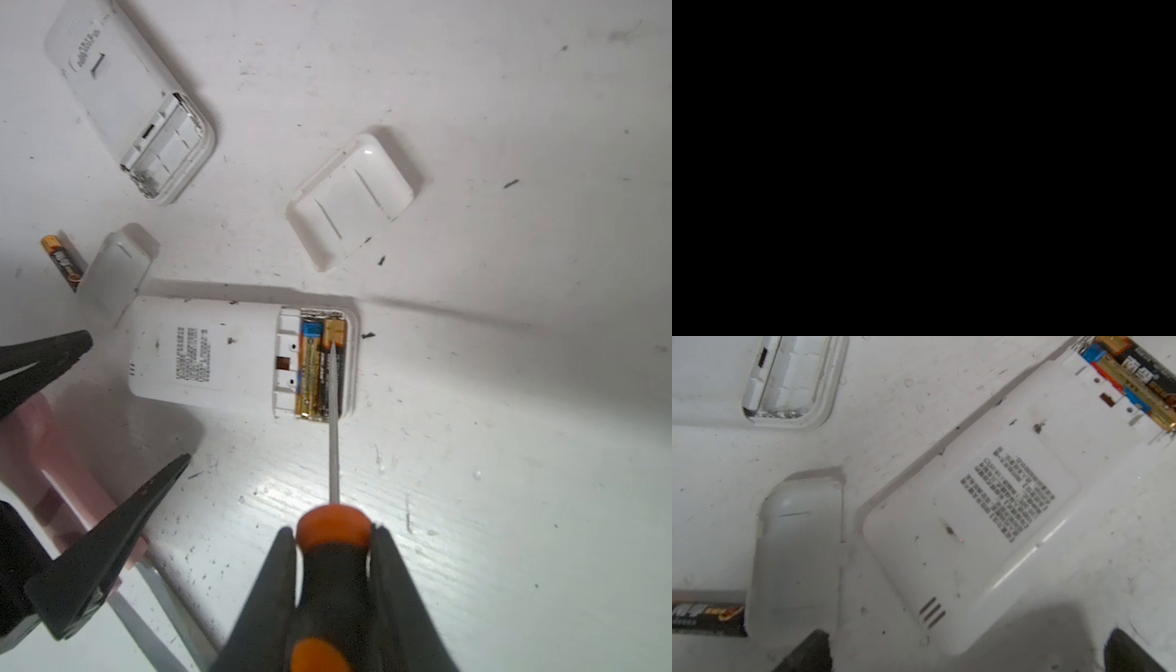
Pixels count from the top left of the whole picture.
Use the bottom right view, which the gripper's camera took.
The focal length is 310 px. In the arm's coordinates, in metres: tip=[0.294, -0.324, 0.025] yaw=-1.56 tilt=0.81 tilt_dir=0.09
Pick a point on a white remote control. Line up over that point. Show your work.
White remote control: pixel (1002, 504)
Where the gripper would land: (962, 646)
Gap right in the image ≈ 0.013 m
Gap up in the image ≈ 0.040 m
Image right, in the arm's axes = (cos(yaw), sin(yaw)) = (cos(-1.56), sin(-1.56)) = (0.011, -1.000)
Image up, in the arm's axes = (-sin(yaw), cos(yaw)) = (1.000, 0.011)
Move = gap right · image right + gap up · image up = 0.013 · (0.011, -1.000) + 0.040 · (1.000, 0.011) = (0.040, -0.013) m
Target = tip + move = (0.294, -0.324) + (0.040, -0.013) = (0.334, -0.337) m
Distance to move = √(0.040² + (-0.013)²) = 0.042 m
Lined up to begin with (within 0.02 m)? 0.042 ≥ 0.02, so no
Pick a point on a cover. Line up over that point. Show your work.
Cover: pixel (800, 550)
Where the gripper would land: (962, 646)
Gap right in the image ≈ -0.065 m
Gap up in the image ≈ 0.028 m
Image right, in the arm's axes = (cos(yaw), sin(yaw)) = (cos(-1.56), sin(-1.56)) = (0.011, -1.000)
Image up, in the arm's axes = (-sin(yaw), cos(yaw)) = (1.000, 0.011)
Move = gap right · image right + gap up · image up = -0.065 · (0.011, -1.000) + 0.028 · (1.000, 0.011) = (0.027, 0.065) m
Target = tip + move = (0.294, -0.324) + (0.027, 0.065) = (0.321, -0.259) m
Distance to move = √(0.027² + 0.065²) = 0.070 m
Lined up to begin with (within 0.02 m)? 0.070 ≥ 0.02, so no
